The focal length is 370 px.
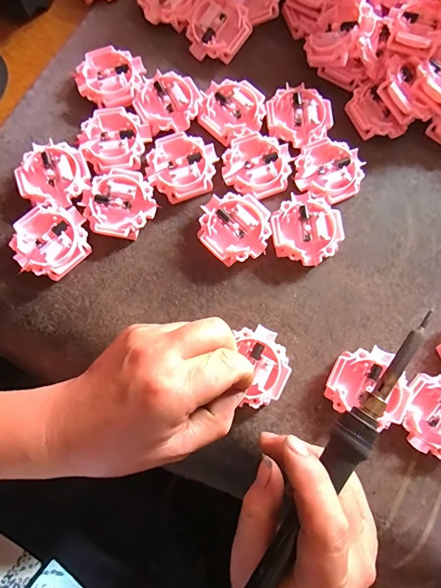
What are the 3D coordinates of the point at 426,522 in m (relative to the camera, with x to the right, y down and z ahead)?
(0.139, 0.154, 0.247)

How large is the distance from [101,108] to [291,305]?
0.718 feet

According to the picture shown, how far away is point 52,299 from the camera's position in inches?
10.66

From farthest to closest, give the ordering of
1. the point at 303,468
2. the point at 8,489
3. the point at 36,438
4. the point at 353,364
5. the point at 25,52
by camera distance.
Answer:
the point at 25,52 > the point at 8,489 > the point at 353,364 > the point at 36,438 > the point at 303,468

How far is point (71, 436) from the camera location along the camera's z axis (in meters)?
0.207

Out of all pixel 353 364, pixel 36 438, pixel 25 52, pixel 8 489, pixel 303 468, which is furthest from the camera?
pixel 25 52

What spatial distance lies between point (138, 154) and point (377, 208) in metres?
0.196

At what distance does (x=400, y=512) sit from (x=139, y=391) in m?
0.198

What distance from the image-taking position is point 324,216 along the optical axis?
10.87 inches

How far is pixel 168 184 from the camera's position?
0.913ft

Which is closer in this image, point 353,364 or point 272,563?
point 272,563

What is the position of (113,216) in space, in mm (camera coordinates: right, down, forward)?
(-81, -59, 279)

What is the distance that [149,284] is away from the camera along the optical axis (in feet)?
0.909

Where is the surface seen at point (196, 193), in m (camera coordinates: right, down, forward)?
(-0.019, -0.078, 0.284)

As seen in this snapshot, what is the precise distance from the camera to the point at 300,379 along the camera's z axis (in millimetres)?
266

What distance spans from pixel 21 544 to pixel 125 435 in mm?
162

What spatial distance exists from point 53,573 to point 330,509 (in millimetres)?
218

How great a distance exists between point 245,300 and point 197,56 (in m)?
0.218

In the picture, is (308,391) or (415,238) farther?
(415,238)

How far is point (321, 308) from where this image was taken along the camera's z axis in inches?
10.90

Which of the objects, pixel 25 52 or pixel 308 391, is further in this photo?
pixel 25 52

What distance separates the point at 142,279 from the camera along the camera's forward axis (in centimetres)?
27.7

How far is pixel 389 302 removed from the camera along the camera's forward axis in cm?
28.1
